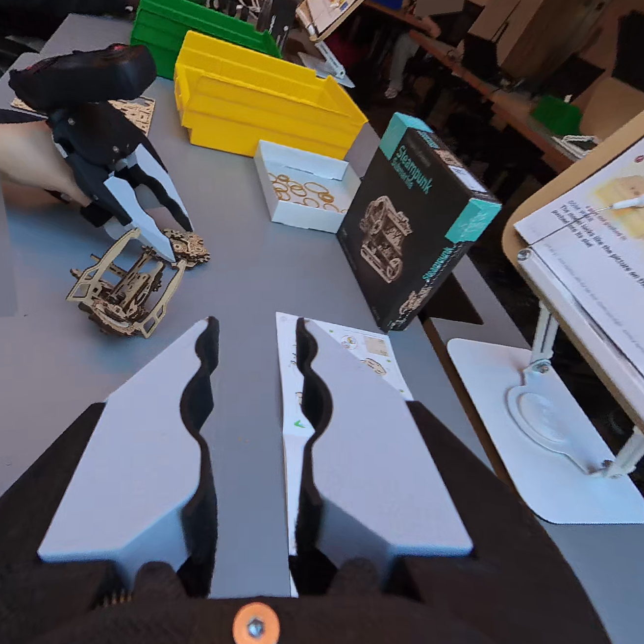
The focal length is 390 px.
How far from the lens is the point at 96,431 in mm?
77

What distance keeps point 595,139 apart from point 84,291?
233.2 cm

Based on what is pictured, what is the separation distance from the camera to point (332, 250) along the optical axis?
1.892 ft

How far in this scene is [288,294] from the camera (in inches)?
18.44

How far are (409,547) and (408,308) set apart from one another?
16.44 inches

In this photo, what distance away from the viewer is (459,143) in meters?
3.070

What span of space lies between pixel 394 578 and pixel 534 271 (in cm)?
40.1

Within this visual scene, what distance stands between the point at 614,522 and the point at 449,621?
47.7 cm

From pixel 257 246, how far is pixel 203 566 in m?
0.376

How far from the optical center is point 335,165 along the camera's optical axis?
727 mm

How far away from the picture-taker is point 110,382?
296 mm

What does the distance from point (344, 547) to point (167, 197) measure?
42.4 centimetres

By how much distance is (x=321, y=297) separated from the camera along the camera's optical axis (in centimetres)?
48.9

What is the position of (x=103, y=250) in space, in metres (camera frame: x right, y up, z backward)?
(-0.235, 0.076, -0.394)

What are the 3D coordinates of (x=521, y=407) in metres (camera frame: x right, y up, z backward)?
(0.216, -0.097, -0.476)

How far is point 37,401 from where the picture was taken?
0.852 feet

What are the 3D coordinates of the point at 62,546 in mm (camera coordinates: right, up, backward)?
(-42, -36, -55)

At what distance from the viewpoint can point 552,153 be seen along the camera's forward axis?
6.286ft
